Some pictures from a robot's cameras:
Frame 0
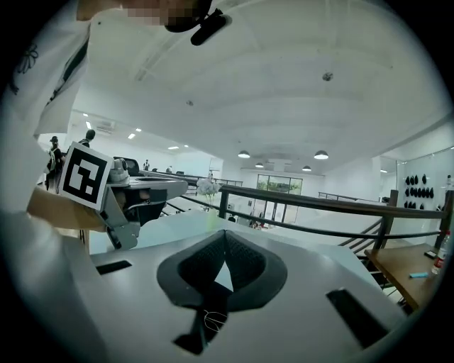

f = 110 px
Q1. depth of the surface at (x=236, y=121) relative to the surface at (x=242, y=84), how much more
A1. 4.7 ft

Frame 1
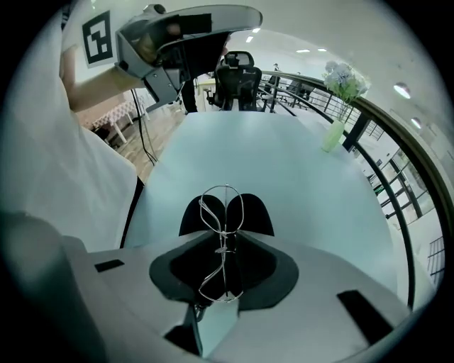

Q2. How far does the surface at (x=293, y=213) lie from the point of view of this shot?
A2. 0.6 ft

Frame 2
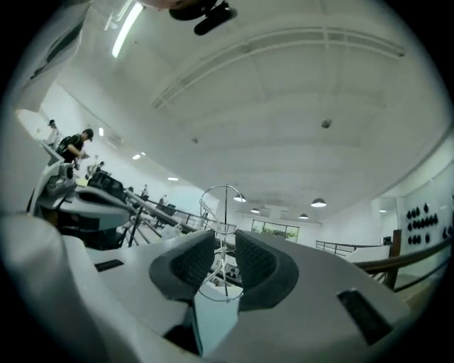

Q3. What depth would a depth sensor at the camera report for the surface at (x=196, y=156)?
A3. 13.0 ft

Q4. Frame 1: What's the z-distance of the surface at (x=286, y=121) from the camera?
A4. 1.4 ft

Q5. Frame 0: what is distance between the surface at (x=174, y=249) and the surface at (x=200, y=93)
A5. 11.1 ft

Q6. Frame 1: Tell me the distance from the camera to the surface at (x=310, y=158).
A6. 0.9 ft

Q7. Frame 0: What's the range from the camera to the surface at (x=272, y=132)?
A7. 11.9 ft

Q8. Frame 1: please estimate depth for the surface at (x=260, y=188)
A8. 0.7 ft

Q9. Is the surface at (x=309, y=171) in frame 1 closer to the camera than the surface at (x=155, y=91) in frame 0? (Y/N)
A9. Y

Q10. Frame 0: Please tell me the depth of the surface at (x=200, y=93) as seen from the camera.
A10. 8.0 ft

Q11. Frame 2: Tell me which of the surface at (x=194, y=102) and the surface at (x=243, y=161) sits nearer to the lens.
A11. the surface at (x=194, y=102)

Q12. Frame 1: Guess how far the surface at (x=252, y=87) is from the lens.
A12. 2.9 ft

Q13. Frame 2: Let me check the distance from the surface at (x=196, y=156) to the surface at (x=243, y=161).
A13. 5.9 ft

